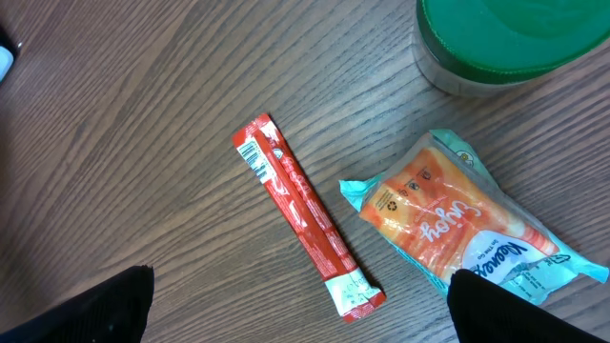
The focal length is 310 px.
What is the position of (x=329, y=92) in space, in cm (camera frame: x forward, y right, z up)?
(20.9, 1.8, 5.2)

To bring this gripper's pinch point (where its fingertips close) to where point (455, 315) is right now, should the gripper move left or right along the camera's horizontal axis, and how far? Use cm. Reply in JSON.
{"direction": "right", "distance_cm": 4.6}

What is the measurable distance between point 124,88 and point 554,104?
0.31 meters

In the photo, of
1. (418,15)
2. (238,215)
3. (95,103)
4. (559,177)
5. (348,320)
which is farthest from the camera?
(95,103)

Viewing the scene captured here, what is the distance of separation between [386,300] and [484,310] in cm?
15.1

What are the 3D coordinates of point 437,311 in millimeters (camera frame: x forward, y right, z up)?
(206, 91, -94)

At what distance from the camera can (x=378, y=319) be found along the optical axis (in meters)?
0.22

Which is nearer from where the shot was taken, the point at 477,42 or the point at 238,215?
the point at 477,42

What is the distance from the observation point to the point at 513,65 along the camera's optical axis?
0.10 meters

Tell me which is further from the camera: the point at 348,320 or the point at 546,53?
the point at 348,320

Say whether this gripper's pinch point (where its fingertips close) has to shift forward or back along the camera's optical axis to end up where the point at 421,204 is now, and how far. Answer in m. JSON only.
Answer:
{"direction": "forward", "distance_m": 0.052}

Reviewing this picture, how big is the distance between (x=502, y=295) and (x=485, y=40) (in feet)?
0.27

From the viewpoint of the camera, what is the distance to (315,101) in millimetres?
213

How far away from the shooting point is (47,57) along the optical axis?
28.7 centimetres

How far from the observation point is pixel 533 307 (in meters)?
0.07

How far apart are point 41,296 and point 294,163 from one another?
1.110 ft

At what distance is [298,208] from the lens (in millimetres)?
216

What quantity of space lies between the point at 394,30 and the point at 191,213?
0.674ft

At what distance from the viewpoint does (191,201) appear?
0.26 m

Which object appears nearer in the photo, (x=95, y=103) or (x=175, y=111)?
(x=175, y=111)

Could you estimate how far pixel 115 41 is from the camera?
259 mm

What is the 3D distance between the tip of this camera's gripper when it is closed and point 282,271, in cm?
15.1

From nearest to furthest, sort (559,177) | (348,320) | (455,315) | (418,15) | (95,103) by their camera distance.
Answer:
(455,315), (418,15), (559,177), (348,320), (95,103)

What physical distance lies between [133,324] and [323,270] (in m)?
0.15

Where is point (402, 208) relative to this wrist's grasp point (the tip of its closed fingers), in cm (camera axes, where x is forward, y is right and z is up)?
(5.6, 4.9, 1.6)

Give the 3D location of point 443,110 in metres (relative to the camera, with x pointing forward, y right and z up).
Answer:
(0.188, 0.086, 0.036)

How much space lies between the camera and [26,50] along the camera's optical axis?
29.4 centimetres
